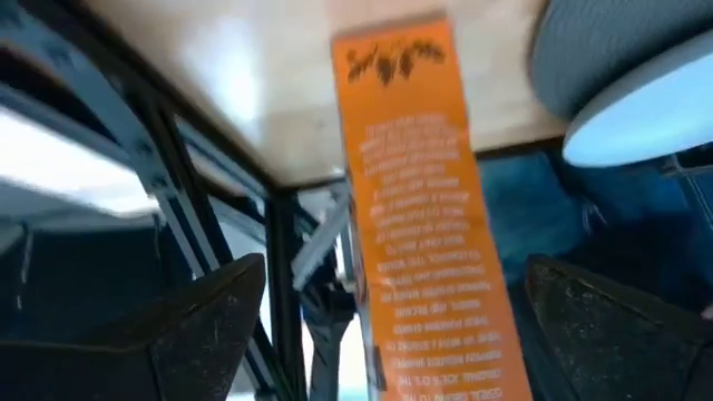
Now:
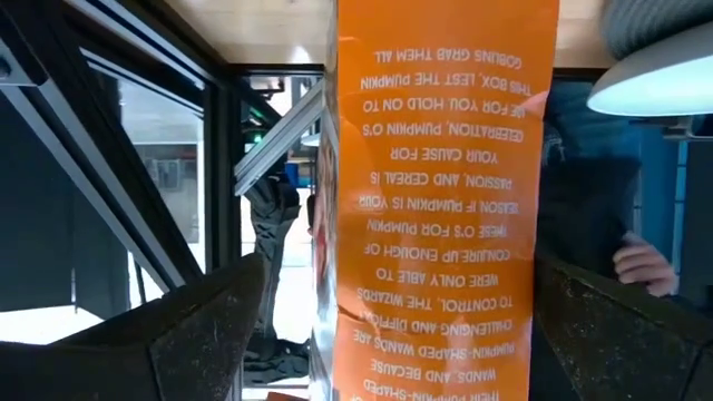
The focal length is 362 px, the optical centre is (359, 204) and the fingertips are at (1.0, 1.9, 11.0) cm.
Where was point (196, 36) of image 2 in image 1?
[259, 167]
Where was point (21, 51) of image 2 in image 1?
[171, 172]
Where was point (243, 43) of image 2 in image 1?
[290, 167]
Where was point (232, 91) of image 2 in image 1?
[285, 206]
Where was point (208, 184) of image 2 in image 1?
[272, 287]
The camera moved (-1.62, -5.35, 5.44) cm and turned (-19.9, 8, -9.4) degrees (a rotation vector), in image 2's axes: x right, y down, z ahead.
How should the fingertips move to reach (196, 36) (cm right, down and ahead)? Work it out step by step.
In image 1: (259, 167)
Lens distortion: small
Without the rotation = (259, 167) rotated by (19.9, -8, 9.4) degrees = (207, 0)
Parallax in y = 0 − 36 = -36 px
Pixels from centre = 0 − 204 = -204 px
Depth = (focal length × move down − pixels from centre × move ahead) / parallax = (362 × (-5.35) − (-204) × 5.44) / (-36) = (-1936.7 − (-1109.76)) / (-36) = -826.94 / (-36) = 23.0 cm
Right of the camera ≈ -10.5 cm
Down from the camera ≈ -10.9 cm
From the fingertips = (right, down, depth) − fingertips = (-10.5, -10.9, 23.0) − (1.0, 1.9, 11.0) = (-11.5, -12.8, 12.0) cm
Between the fingers? no
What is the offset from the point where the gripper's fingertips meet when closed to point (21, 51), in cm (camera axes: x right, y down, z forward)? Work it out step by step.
In image 1: (171, 172)
Lens distortion: small
Without the rotation = (171, 172) rotated by (19.9, -8, 9.4) degrees = (94, -18)
Parallax in x = 94 − 21 = 73 px
Pixels from centre = 94 − 359 = -265 px
Depth = (focal length × move right − pixels from centre × move ahead) / parallax = (362 × (-1.62) − (-265) × 5.44) / 73 = (-586.44 − (-1441.6)) / 73 = 855.16 / 73 = 11.7 cm
Right of the camera ≈ -11.1 cm
Down from the camera ≈ -5.0 cm
From the fingertips = (right, down, depth) − fingertips = (-11.1, -5.0, 11.7) − (1.0, 1.9, 11.0) = (-12.1, -6.9, 0.7) cm
Between the fingers? no
